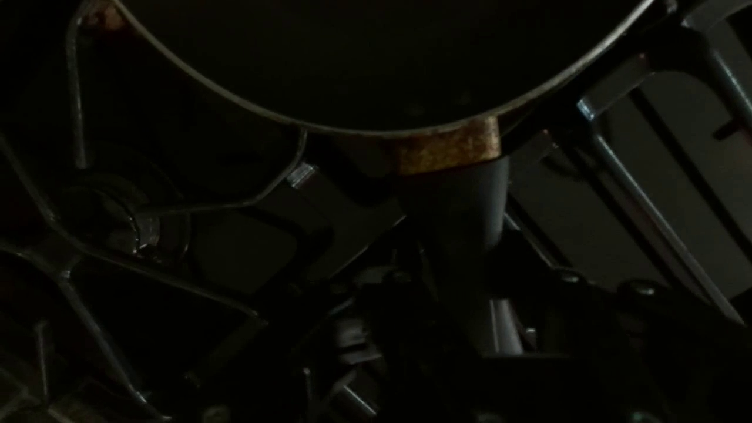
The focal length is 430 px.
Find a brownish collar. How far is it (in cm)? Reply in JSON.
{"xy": [449, 147], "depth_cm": 14.9}
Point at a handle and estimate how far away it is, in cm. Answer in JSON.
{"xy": [464, 202], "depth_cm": 15.2}
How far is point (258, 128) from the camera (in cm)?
21.7
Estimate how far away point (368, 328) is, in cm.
11.8
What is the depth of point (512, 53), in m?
0.147
